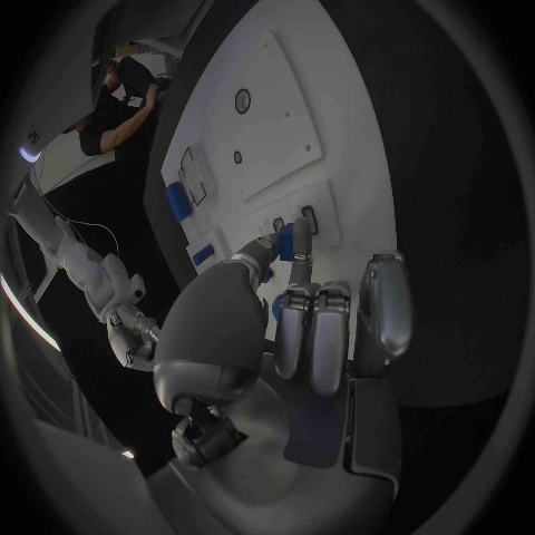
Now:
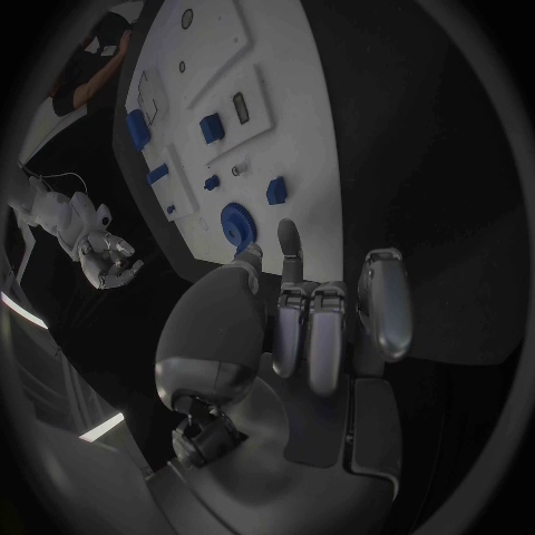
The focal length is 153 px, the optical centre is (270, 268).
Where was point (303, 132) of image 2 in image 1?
[369, 250]
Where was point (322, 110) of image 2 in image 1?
[388, 233]
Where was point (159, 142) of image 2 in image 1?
[204, 221]
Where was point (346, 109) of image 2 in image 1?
[406, 230]
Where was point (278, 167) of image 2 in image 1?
[341, 275]
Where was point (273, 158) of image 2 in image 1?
[337, 268]
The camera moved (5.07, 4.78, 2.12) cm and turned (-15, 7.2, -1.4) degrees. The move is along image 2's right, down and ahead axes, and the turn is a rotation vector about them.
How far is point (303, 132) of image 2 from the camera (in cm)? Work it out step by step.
Match in image 1: (369, 250)
Lens distortion: too large to triangulate
Depth by eye ≈ 11.0 cm
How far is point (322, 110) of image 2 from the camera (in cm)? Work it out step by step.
Match in image 1: (388, 233)
Lens distortion: too large to triangulate
Depth by eye ≈ 9.2 cm
